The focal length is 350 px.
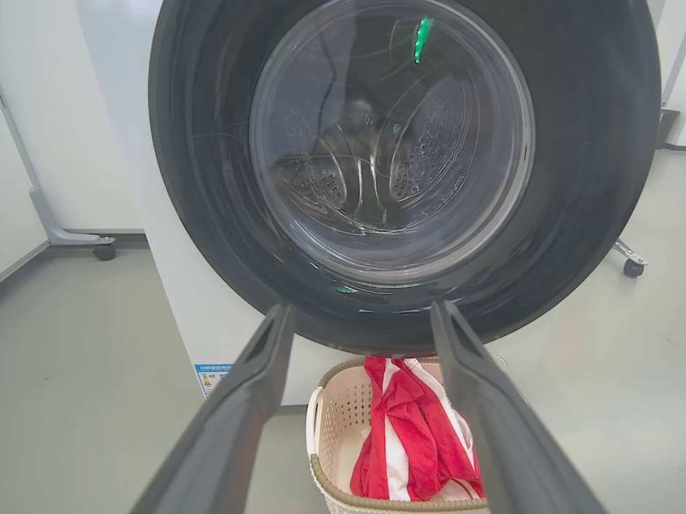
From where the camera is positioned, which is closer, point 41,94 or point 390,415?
point 390,415

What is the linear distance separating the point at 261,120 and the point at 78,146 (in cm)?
78.0

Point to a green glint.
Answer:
[424, 36]

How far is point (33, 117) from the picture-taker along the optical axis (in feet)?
2.85

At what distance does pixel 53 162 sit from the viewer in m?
0.93

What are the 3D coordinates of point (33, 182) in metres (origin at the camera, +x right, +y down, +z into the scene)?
(-0.831, -0.202, 0.953)

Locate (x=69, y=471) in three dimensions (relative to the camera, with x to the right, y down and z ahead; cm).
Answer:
(-36.1, 28.4, 44.6)

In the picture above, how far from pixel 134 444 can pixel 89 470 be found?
58mm

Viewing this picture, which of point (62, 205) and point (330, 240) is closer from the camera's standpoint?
point (330, 240)

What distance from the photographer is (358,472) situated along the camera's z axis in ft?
1.43

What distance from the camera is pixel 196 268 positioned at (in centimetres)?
47.7

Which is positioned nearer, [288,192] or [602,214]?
[602,214]

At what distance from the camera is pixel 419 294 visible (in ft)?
1.40

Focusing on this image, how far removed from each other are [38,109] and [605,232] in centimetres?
117.7

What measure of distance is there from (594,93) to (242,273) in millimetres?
405

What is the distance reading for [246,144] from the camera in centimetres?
40.2

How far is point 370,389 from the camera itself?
1.724 feet

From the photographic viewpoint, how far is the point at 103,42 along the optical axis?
35.0 centimetres
